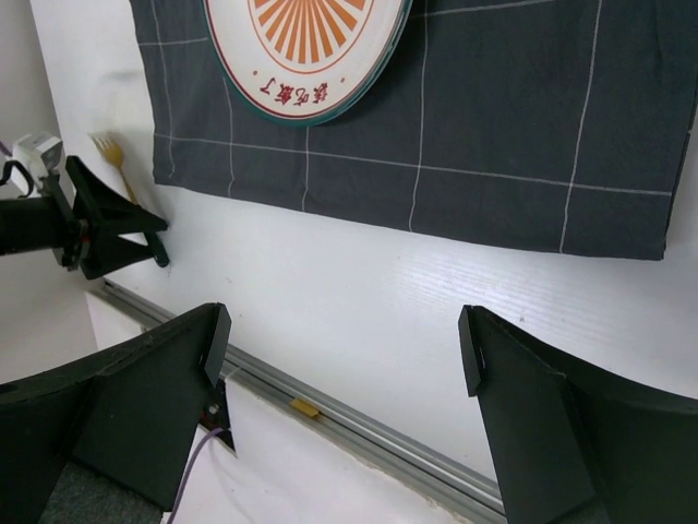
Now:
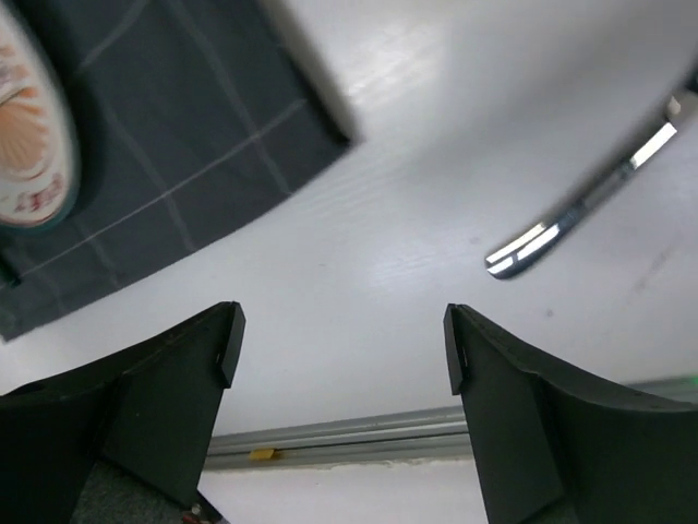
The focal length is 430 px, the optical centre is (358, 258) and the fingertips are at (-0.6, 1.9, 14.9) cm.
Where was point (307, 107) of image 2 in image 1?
[667, 201]
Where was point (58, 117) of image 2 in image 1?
[372, 38]
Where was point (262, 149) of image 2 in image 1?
[571, 200]
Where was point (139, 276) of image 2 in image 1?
[330, 213]
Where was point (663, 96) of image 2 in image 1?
out of view
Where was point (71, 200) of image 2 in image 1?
[324, 117]
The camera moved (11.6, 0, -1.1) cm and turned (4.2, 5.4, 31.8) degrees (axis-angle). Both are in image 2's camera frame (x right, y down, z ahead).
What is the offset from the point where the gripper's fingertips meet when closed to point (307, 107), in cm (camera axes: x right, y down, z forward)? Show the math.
In image 1: (667, 201)
Lens distortion: small
Corrected for the turn = (667, 201) rotated by (-4.2, -5.4, -31.8) degrees = (545, 101)
Shift in x = 545 - 307 = 238 px
Pixels from centre = 545 - 358 = 187 px
Depth = (focal length * move right - pixels from centre * move ahead) / shift = (430 * 11.6 - 187 * (-1.1)) / 238 = (4988 - (-205.7)) / 238 = 5193.7 / 238 = 21.8 cm
Right of the camera = (x - centre x) * depth / focal length = (307 - 358) * 21.8 / 430 = -2.6 cm
Down from the camera = (y - centre y) * depth / focal length = (107 - 258) * 21.8 / 430 = -7.7 cm
From the fingertips = (right, down, depth) - fingertips = (-2.6, -7.7, 21.8) - (-0.6, 1.9, 14.9) = (-2.0, -9.6, 6.9) cm
Between the fingers? no
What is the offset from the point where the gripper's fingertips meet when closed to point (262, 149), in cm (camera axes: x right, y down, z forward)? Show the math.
In image 1: (571, 200)
Lens distortion: small
Corrected for the turn = (571, 200) rotated by (-4.2, -5.4, -31.8) degrees = (472, 144)
Shift in x = 472 - 262 = 210 px
Pixels from centre = 472 - 358 = 114 px
Depth = (focal length * move right - pixels from centre * move ahead) / shift = (430 * 11.6 - 114 * (-1.1)) / 210 = (4988 - (-125.4)) / 210 = 5113.4 / 210 = 24.3 cm
Right of the camera = (x - centre x) * depth / focal length = (262 - 358) * 24.3 / 430 = -5.4 cm
Down from the camera = (y - centre y) * depth / focal length = (149 - 258) * 24.3 / 430 = -6.2 cm
From the fingertips = (right, down, depth) - fingertips = (-5.4, -6.2, 24.3) - (-0.6, 1.9, 14.9) = (-4.8, -8.1, 9.4) cm
Between the fingers? no
